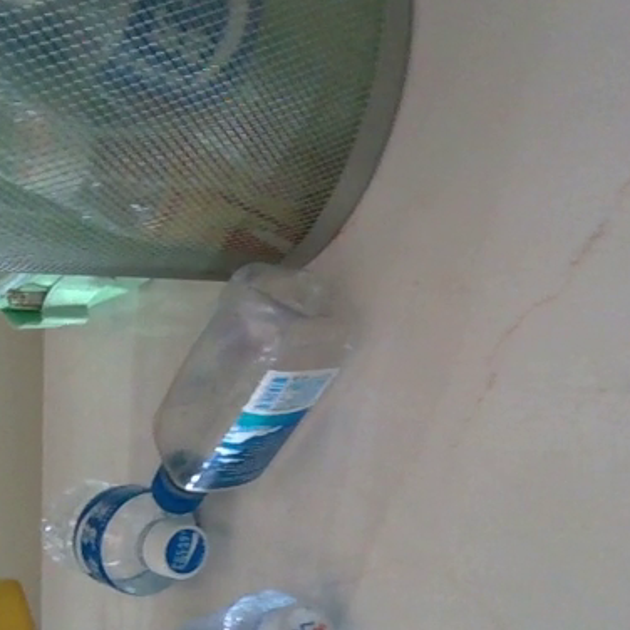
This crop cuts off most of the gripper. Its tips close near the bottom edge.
Ignoring sideways offset, the blue label at 94,520 is ahead of the fingertips along the gripper's axis by 9 in.
The lateral move that lines the hand up with the blue label at 94,520 is 6 in left.
